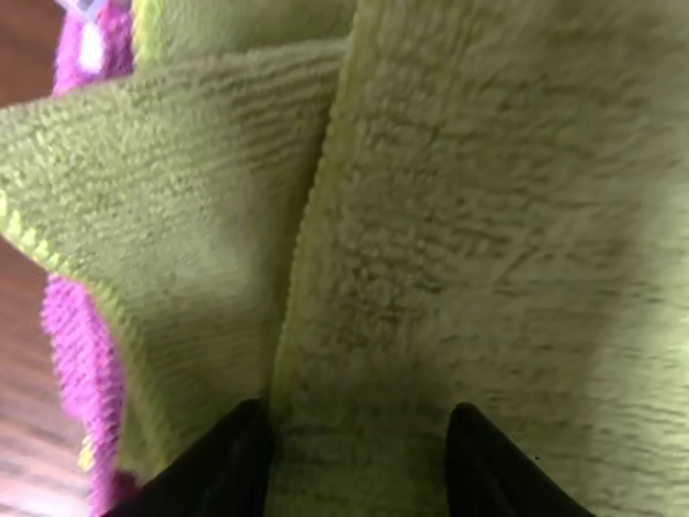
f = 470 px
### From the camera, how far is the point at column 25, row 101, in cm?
13.0 centimetres

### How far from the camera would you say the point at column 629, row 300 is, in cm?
9.6 centimetres

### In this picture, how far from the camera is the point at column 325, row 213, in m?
0.088 metres

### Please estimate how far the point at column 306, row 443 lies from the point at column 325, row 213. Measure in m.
0.048 metres

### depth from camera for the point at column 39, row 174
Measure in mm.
75 millimetres

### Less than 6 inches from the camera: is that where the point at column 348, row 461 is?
yes

